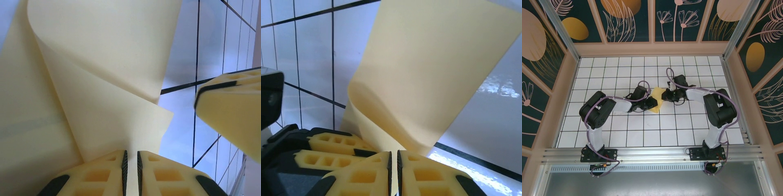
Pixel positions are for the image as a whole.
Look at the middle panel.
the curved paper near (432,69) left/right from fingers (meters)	0.025 to the right
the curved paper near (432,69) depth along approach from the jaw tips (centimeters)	3.5
